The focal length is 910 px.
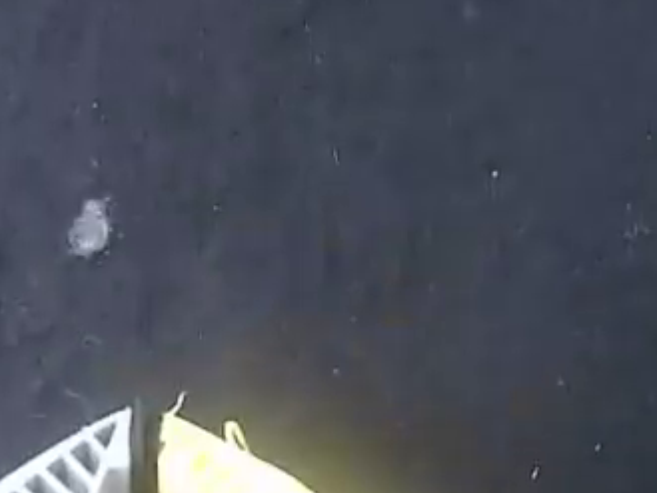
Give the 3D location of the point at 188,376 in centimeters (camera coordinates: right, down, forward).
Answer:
(-2.8, 2.6, 18.1)

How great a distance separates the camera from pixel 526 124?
203 mm

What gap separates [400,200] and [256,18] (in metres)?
0.06

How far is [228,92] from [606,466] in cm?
11.0

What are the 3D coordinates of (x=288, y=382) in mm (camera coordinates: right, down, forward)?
(-8, 27, 181)

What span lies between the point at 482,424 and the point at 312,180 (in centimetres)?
6.1

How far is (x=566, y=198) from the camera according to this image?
19.7 centimetres

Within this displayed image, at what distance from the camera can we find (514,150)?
0.20m

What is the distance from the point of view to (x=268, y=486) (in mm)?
107

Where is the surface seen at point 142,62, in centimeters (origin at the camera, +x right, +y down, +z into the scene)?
(-4.3, -4.2, 20.6)

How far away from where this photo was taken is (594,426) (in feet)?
0.59

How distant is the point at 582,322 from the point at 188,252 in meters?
0.08

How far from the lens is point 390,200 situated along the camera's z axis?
0.643ft

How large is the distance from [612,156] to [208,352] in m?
0.10

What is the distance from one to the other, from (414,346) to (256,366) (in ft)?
0.10

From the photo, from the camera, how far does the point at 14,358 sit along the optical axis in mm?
181

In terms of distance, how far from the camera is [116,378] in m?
0.18

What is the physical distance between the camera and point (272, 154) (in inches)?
7.82
